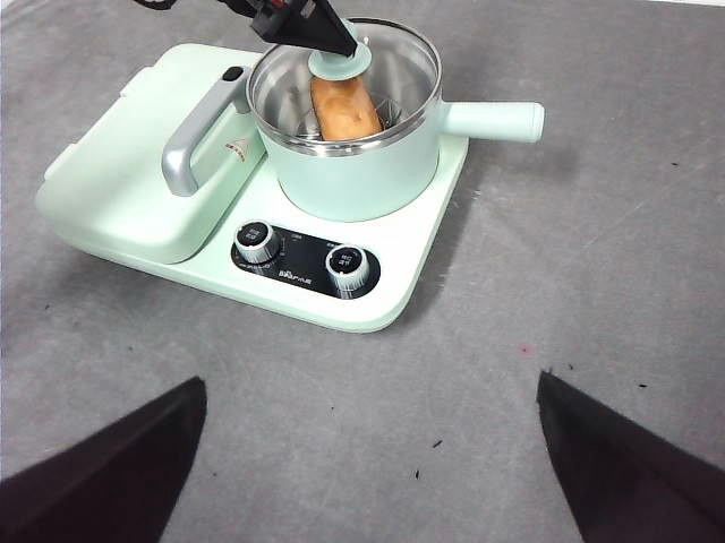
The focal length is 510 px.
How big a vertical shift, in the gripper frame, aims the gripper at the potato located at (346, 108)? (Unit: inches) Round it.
Up by 2 inches.
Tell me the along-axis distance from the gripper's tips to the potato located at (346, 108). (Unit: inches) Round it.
13 inches.
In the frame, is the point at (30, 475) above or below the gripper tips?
Below.
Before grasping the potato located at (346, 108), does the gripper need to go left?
Yes.
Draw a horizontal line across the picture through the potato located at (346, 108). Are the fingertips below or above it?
Below.
